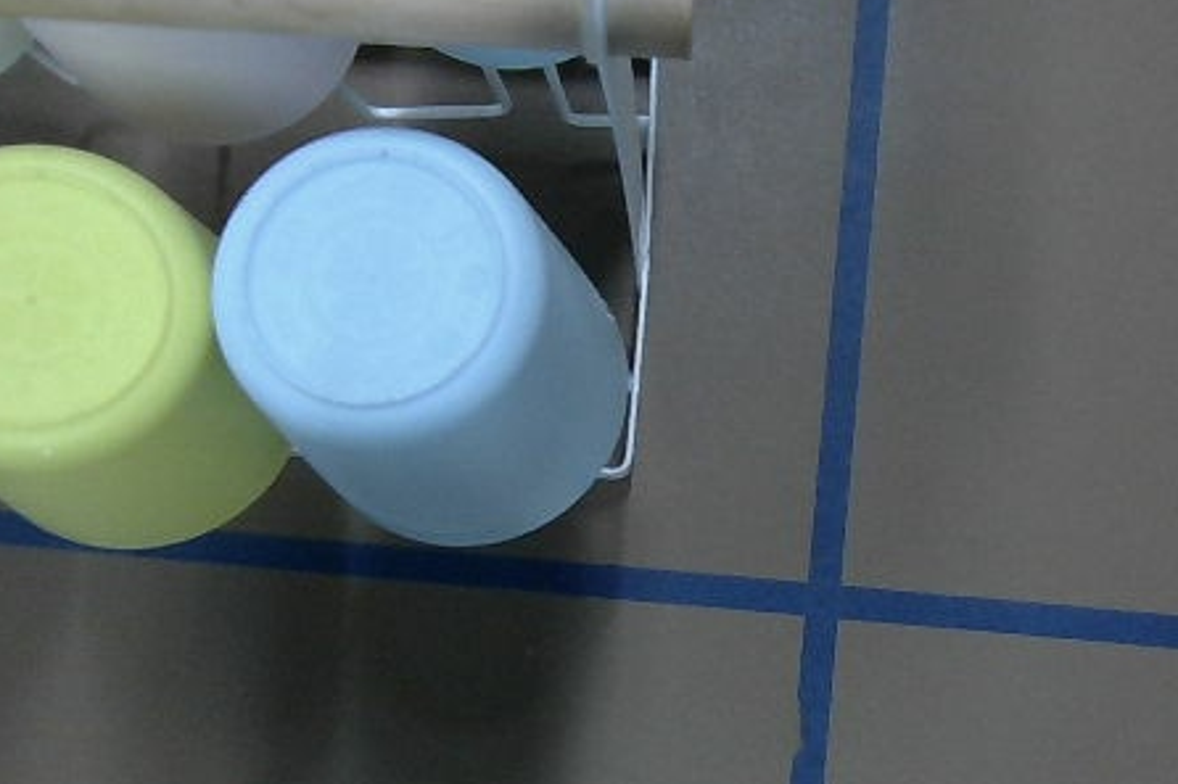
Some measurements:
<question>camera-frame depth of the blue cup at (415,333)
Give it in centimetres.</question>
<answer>~20.7 cm</answer>
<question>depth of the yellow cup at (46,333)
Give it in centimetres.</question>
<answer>~20.8 cm</answer>
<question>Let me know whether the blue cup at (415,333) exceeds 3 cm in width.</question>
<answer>Yes</answer>
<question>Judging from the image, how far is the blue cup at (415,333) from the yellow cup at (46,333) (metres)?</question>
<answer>~0.063 m</answer>
